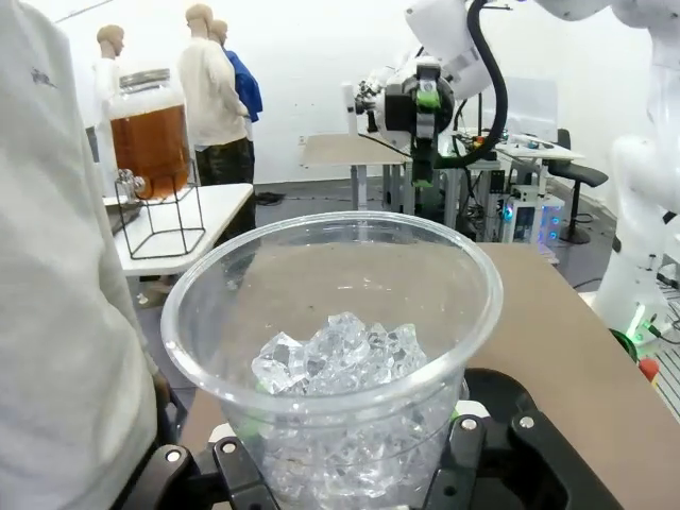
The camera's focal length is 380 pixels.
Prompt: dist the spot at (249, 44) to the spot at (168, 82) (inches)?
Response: About 127.7 inches.

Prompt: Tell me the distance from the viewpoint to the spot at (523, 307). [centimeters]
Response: About 57.3 centimeters.

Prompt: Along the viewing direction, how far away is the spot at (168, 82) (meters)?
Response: About 0.633 meters.

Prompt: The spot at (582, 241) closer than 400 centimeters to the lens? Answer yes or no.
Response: Yes.

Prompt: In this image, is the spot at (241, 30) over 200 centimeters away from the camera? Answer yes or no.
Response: Yes.

